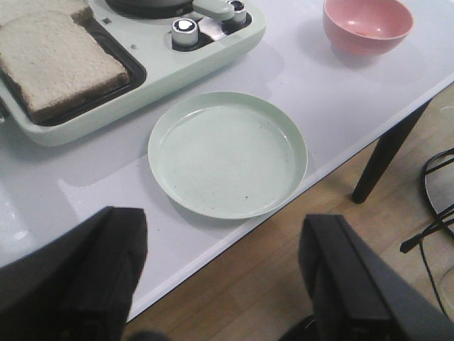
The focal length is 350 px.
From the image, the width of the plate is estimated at 18.2 cm.
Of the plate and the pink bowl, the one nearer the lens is the plate.
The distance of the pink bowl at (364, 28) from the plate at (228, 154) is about 34.5 cm.
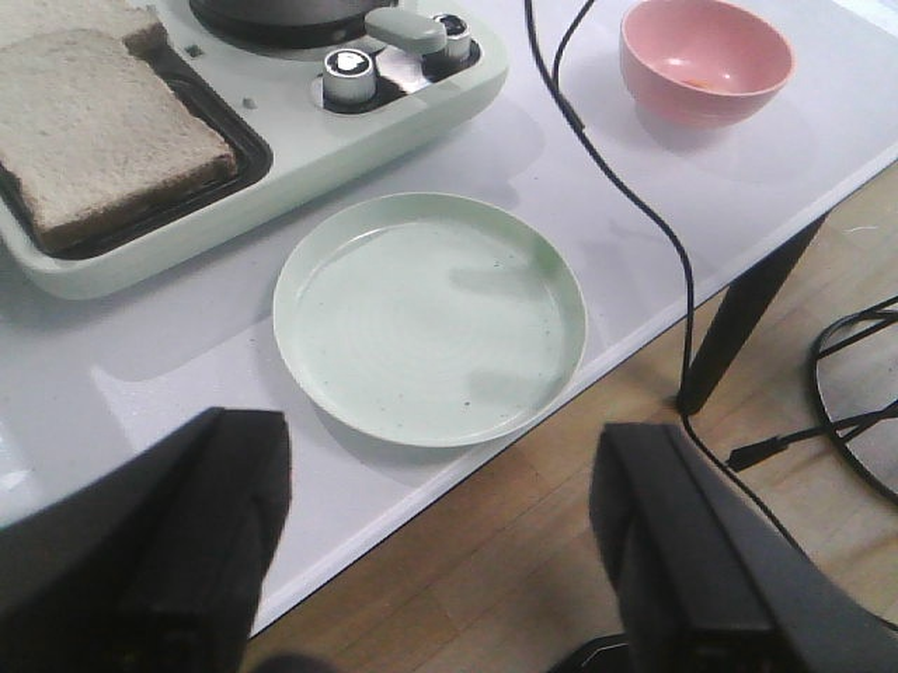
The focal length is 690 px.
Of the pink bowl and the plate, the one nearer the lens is the plate.
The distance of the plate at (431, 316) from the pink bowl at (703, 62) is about 35.2 cm.
